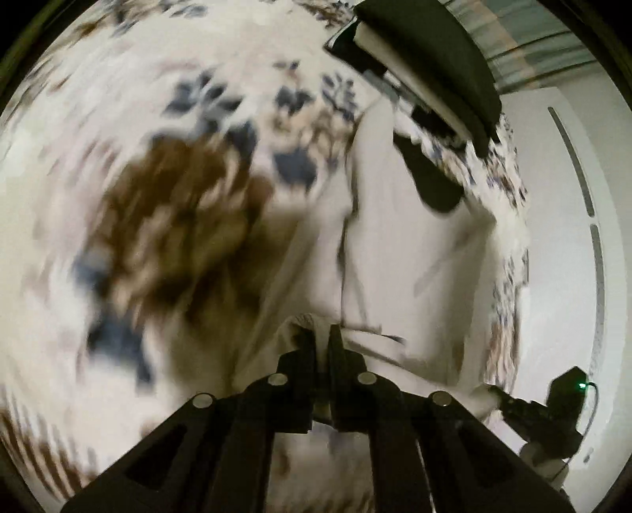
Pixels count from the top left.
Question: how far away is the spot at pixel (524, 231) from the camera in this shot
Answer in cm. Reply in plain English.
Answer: Looking through the camera, the spot at pixel (524, 231) is about 55.9 cm away.

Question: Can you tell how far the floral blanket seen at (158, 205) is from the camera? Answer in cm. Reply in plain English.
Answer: The distance from the camera to the floral blanket seen at (158, 205) is 13.6 cm.

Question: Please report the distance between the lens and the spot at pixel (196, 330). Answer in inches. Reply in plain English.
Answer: Seen from the camera, the spot at pixel (196, 330) lies at a depth of 5.8 in.

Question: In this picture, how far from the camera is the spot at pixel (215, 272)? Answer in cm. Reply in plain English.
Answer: The distance between the lens and the spot at pixel (215, 272) is 15.7 cm.

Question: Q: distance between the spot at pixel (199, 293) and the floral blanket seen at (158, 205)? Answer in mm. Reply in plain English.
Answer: The actual distance between the spot at pixel (199, 293) and the floral blanket seen at (158, 205) is close to 68 mm.

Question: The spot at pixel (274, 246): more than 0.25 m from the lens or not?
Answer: No

